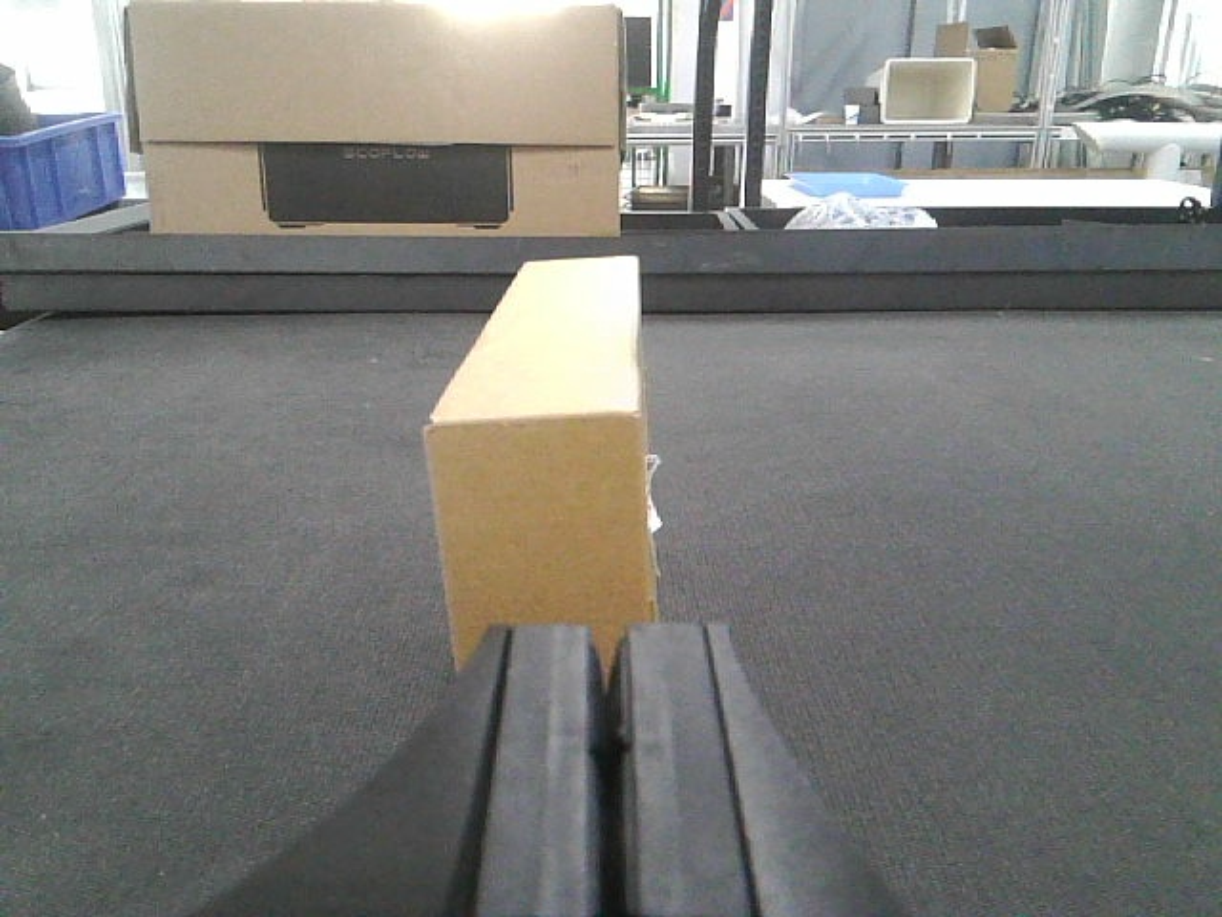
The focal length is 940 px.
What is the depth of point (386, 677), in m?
0.381
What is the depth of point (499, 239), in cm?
93.1
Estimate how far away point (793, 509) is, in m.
0.533
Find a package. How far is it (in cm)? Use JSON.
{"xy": [537, 447], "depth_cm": 22.9}
